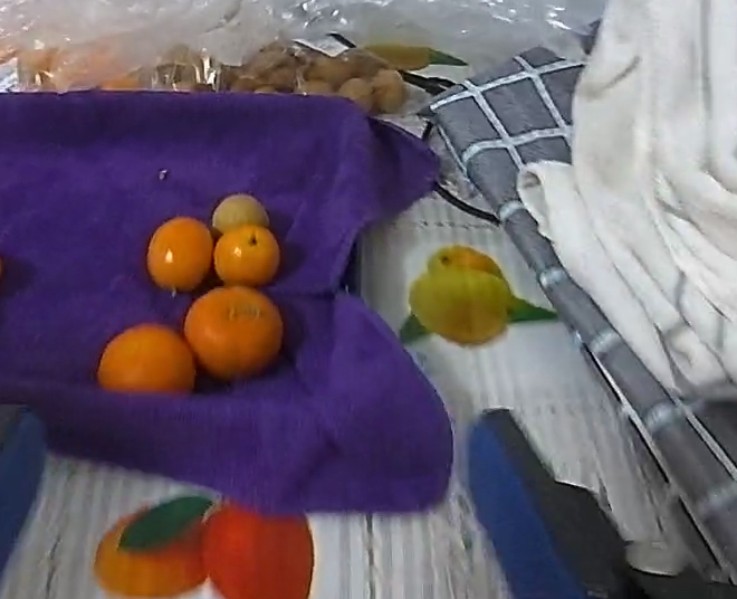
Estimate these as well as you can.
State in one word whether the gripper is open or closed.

Open

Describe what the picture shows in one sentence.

Several orange fruits and a small tan round item rest on a purple cloth, on a fruit-patterned table covering with checked and white cloths to the right and clear plastic bags at the back.

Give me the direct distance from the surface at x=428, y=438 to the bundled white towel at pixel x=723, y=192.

Roughly 15.9 centimetres.

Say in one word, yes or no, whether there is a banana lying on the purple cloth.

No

